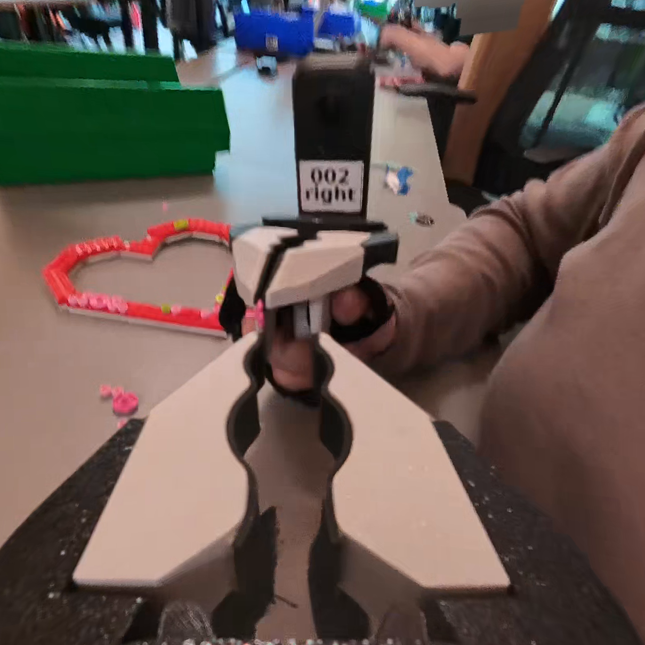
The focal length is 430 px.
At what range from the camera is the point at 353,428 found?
0.091m

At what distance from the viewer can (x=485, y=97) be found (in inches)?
62.60

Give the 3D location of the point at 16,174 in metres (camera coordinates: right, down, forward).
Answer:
(-0.351, -0.165, 0.489)

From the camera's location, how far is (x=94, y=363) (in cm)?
29.2

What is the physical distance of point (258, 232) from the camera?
8.67 inches

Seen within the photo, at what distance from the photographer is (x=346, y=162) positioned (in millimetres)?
273

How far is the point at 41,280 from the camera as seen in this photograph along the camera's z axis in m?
0.359

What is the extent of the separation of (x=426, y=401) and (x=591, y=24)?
4.618 feet

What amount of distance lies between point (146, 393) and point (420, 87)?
1312 mm

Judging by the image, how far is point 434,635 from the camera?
0.057 metres

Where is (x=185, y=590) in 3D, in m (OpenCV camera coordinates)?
(-0.021, 0.041, 0.058)

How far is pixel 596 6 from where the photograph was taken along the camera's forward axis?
1277 millimetres

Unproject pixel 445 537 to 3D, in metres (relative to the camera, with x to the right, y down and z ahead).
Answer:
(0.020, 0.036, 0.068)

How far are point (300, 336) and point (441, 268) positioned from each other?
19.1 centimetres

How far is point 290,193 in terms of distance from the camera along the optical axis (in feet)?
1.996
